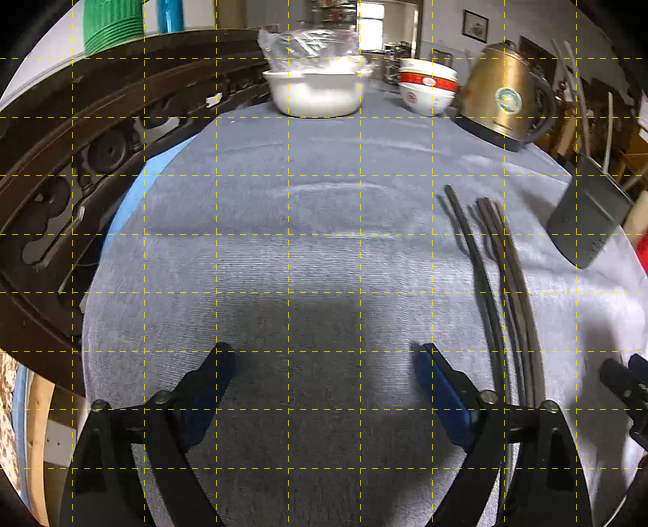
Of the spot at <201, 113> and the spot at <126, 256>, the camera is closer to the spot at <126, 256>.
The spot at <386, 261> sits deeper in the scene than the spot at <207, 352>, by 0.04 m.
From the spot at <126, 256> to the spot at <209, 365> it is 0.14 m.
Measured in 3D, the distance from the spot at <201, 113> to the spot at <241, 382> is 0.48 m.
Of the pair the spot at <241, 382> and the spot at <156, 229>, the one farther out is the spot at <156, 229>.
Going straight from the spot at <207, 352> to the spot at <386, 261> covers 0.12 m.
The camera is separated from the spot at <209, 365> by 0.09 m.
